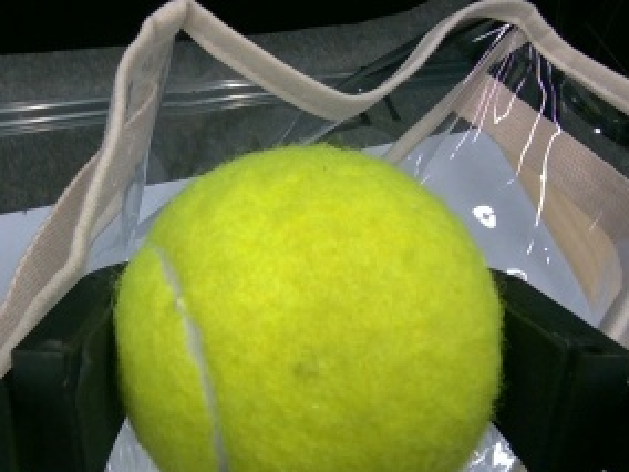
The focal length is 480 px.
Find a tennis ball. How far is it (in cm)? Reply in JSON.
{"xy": [306, 309], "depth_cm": 6.2}
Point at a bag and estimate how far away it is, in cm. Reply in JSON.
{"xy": [565, 160], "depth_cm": 26.0}
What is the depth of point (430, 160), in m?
0.389
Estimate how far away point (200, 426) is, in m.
0.066
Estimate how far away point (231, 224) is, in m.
0.069
